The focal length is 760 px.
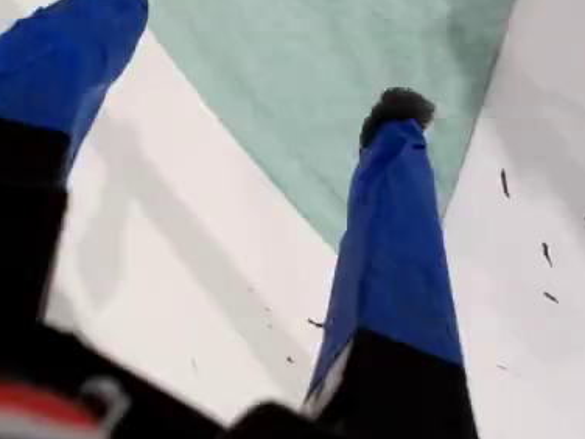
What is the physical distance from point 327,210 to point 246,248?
0.059 meters

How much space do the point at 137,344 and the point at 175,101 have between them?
15.1 cm

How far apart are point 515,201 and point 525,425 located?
90 mm

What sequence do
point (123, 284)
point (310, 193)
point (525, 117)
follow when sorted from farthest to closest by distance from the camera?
point (123, 284)
point (310, 193)
point (525, 117)

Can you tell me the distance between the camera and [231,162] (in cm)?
38.6

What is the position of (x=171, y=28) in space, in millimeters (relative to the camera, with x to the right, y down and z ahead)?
(-62, -98, 395)

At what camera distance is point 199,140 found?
39.9 centimetres

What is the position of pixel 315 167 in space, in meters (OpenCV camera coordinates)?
(0.010, -0.024, 0.348)

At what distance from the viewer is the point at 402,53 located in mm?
299

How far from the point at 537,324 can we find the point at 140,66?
25.2 centimetres

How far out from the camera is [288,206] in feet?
1.198

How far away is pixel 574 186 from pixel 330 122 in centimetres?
11.5

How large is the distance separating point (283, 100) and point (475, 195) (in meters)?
0.107

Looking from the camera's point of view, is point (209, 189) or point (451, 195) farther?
point (209, 189)

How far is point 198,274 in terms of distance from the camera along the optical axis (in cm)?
41.9

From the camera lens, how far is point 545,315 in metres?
0.281

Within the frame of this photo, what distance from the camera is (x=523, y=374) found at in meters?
0.293

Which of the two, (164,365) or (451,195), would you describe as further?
(164,365)

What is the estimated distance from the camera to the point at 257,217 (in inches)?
14.97

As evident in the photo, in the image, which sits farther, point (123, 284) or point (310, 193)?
point (123, 284)

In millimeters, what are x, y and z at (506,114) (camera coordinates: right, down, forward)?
(79, -39, 274)

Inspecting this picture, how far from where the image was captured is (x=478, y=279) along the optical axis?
0.977 feet

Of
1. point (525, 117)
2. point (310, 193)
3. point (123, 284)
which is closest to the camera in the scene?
point (525, 117)
